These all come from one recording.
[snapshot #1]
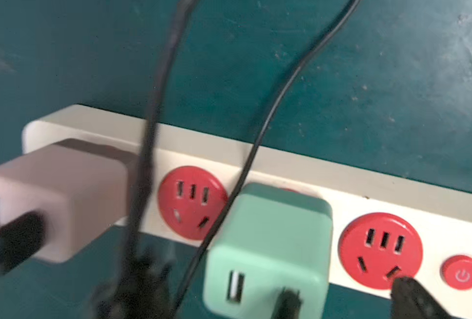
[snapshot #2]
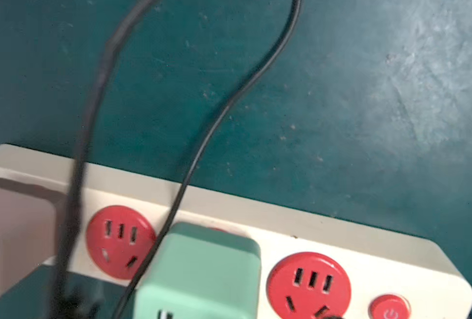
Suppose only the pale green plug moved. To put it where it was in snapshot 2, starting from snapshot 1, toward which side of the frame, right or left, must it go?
left
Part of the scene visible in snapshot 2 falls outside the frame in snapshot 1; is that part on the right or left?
right
